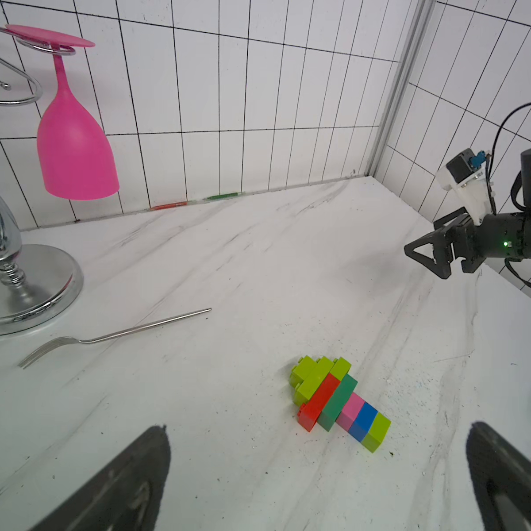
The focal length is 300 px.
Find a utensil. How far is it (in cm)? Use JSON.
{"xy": [58, 341], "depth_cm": 37.3}
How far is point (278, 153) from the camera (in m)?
0.754
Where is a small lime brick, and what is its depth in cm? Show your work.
Position in the image: (373, 439)
Opposite edges: (367, 449), (386, 418)
Span in pixels = √((386 - 367)² + (449 - 418)²) = 36 px
Physical span ≈ 4.2 cm
Depth = focal length · physical span / span in pixels = 300 · 4.2 / 36 = 35.0 cm
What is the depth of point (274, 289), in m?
0.516
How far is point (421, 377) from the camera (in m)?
0.461
